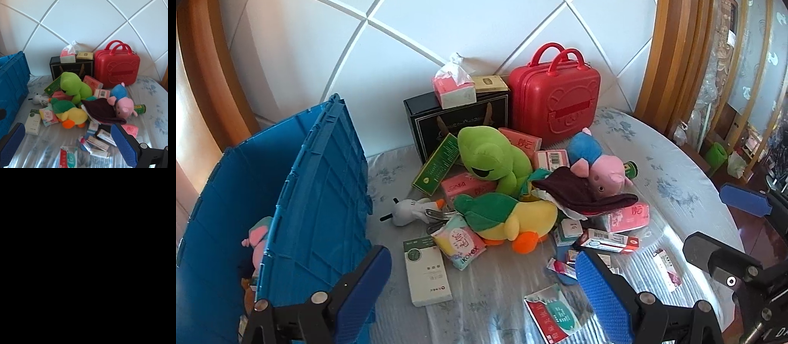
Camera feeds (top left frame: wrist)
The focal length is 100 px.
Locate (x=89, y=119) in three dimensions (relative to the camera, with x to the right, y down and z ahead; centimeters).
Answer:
(2.8, 16.0, 45.3)

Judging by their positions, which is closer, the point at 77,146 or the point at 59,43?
the point at 77,146

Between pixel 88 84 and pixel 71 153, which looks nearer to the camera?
pixel 71 153

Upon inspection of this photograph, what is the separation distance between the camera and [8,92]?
0.405 metres

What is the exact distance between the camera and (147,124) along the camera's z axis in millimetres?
480

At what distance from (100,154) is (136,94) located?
0.477m

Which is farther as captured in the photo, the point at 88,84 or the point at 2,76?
the point at 88,84

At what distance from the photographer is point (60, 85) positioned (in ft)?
1.667

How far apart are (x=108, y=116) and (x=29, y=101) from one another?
506 millimetres

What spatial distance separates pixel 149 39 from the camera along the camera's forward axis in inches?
26.18

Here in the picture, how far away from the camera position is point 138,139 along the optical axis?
0.411m

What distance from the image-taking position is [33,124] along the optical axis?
1.476 feet

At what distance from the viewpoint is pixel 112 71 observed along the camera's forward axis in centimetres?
61.9

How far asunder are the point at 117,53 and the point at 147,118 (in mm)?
437

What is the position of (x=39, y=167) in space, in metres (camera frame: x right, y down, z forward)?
(-0.175, 0.353, 0.307)

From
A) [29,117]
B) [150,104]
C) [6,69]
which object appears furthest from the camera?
[150,104]

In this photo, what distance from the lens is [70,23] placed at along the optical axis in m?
0.628

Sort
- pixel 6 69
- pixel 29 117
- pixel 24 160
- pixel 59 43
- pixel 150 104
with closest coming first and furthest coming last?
pixel 24 160
pixel 6 69
pixel 29 117
pixel 150 104
pixel 59 43

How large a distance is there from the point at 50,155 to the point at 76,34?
29.12 inches

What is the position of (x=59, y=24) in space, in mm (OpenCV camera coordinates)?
(-155, -419, 626)

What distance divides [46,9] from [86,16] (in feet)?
0.906

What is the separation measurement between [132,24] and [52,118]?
0.808m

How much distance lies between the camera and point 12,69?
0.432m
